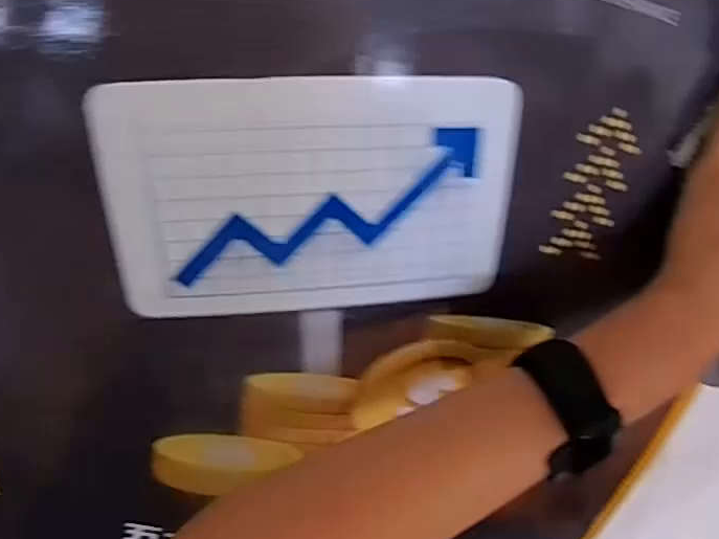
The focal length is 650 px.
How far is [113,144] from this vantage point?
0.819 feet

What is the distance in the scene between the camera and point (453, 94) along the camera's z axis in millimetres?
262

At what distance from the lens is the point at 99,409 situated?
931 millimetres

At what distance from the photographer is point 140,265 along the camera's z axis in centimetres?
28.0

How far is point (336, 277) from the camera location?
0.977 feet

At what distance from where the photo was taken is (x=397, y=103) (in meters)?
0.260

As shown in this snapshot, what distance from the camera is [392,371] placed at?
333 millimetres

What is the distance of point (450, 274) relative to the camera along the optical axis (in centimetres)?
30.4

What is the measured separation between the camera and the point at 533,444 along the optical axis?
0.244 metres
